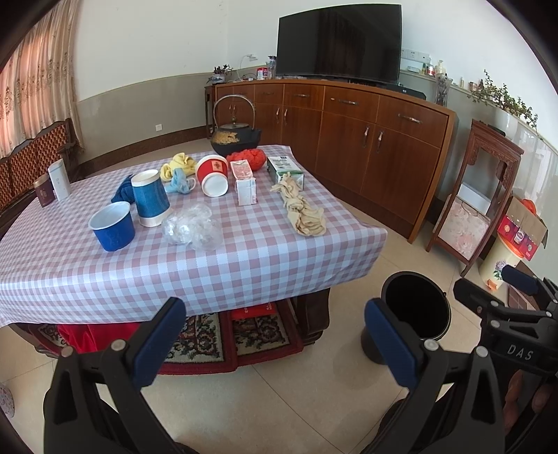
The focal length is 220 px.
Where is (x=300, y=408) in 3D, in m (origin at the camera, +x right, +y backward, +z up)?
(0.076, -0.452, -0.474)

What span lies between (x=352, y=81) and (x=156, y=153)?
227.8 centimetres

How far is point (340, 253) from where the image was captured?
0.336 m

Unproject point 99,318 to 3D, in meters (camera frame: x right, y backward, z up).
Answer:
(-0.316, -0.271, -0.147)

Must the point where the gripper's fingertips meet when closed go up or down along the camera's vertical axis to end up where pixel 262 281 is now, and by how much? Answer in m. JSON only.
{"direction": "down", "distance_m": 0.031}

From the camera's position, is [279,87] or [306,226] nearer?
[306,226]

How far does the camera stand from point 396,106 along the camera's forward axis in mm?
786

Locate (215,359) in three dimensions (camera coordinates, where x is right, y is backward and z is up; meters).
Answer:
(-0.148, -0.471, -0.313)

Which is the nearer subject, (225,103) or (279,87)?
(279,87)

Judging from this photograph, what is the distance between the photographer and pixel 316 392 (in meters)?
0.489

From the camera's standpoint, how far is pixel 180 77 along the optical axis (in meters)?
1.950

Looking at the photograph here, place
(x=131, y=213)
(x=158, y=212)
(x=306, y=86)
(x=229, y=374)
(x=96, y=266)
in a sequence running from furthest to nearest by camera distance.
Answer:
(x=306, y=86) → (x=229, y=374) → (x=131, y=213) → (x=158, y=212) → (x=96, y=266)

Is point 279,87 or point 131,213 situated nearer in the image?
point 131,213

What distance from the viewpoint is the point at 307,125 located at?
129.5 cm

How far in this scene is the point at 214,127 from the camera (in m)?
2.351

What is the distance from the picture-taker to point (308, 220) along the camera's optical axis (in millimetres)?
311

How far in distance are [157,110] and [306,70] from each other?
1895mm

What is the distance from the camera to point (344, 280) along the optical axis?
1.349 ft

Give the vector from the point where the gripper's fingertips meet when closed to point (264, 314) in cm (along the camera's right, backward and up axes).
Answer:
(-2.4, -45.8, -18.6)

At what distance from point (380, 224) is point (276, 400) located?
1.073m

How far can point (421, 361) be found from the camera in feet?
0.182

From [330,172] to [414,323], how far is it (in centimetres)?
104.6

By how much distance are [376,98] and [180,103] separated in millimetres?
2422

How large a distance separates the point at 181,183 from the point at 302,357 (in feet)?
1.922

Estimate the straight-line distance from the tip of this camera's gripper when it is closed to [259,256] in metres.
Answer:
0.167

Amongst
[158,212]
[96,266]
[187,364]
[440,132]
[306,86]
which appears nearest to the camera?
[96,266]

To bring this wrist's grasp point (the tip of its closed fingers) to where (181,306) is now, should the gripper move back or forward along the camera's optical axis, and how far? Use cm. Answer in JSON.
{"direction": "back", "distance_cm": 3.1}
